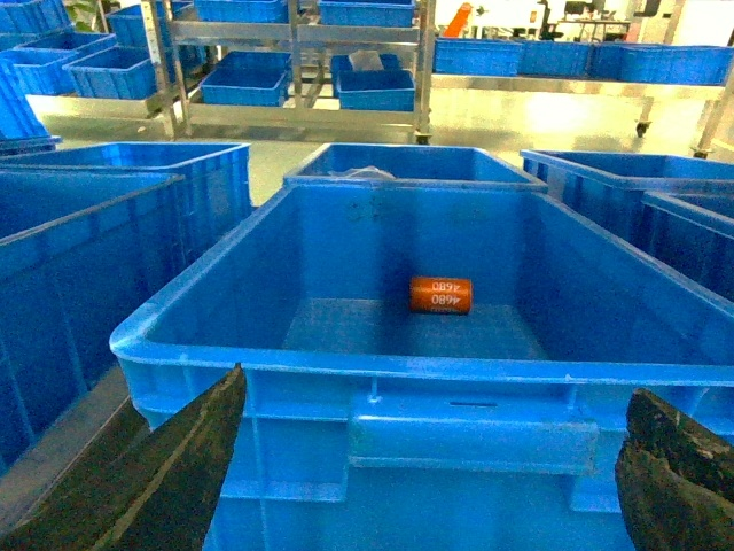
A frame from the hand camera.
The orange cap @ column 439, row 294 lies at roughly 57.7 cm from the camera.
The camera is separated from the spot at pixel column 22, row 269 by 33.6 cm.
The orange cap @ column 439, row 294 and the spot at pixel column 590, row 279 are 20.0 cm apart.
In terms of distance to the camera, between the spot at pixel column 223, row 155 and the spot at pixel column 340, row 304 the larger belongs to the spot at pixel column 223, row 155.
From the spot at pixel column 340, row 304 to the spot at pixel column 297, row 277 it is 6.8 cm.
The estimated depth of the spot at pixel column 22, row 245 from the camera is 33.5 cm.
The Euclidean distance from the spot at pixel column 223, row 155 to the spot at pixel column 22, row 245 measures 56.0 cm.
